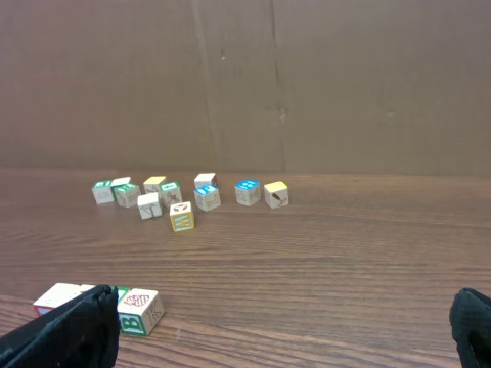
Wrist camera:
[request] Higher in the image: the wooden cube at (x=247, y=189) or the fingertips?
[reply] The wooden cube at (x=247, y=189) is higher in the image.
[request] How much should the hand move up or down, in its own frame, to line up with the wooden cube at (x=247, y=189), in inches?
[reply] It's 6.3 in down.
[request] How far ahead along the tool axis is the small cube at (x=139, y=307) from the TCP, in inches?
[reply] Estimated 6.4 in.
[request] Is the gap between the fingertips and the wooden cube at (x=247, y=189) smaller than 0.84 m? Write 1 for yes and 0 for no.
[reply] 1
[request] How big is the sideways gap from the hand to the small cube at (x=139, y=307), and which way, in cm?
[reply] Best guess: 14.7 cm left.
